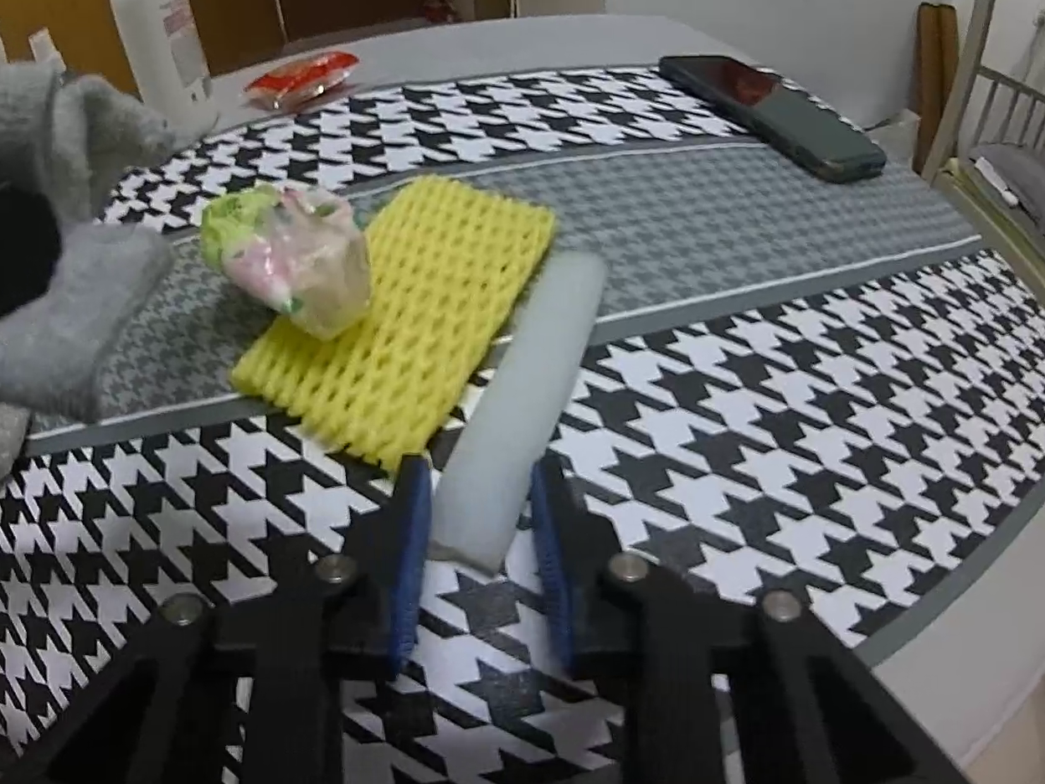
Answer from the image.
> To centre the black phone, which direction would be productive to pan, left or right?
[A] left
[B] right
[B] right
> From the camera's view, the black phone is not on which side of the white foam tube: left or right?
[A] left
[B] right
[A] left
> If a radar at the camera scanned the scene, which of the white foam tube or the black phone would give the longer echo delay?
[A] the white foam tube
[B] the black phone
[B] the black phone
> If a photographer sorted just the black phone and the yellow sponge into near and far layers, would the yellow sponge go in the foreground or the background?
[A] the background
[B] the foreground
[B] the foreground
